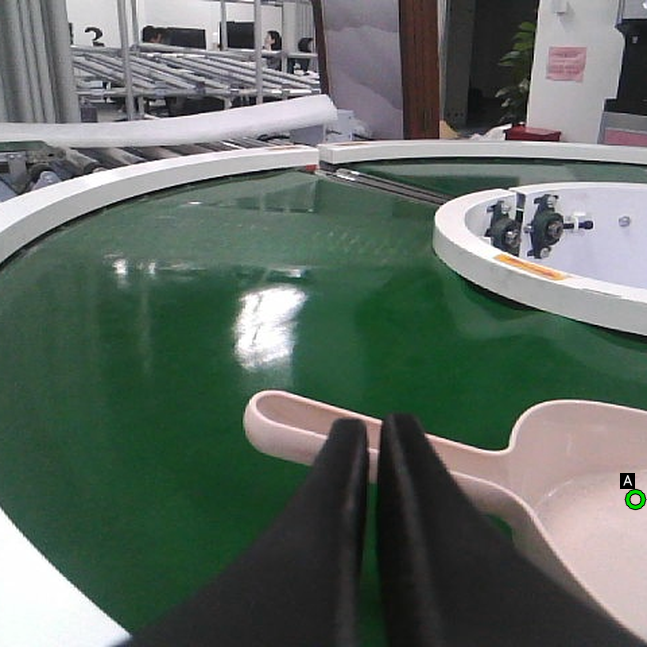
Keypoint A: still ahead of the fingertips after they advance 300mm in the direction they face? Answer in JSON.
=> {"estimate": false}
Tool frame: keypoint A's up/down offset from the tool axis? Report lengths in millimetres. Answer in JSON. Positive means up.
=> {"up_mm": -179}
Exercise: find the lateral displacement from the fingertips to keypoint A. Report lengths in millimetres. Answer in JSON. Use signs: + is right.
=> {"right_mm": 153}
